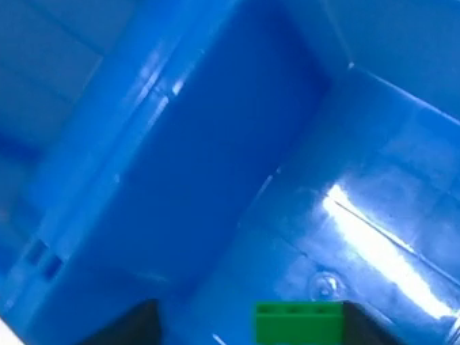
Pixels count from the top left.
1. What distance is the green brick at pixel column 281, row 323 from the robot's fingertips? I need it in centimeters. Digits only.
1
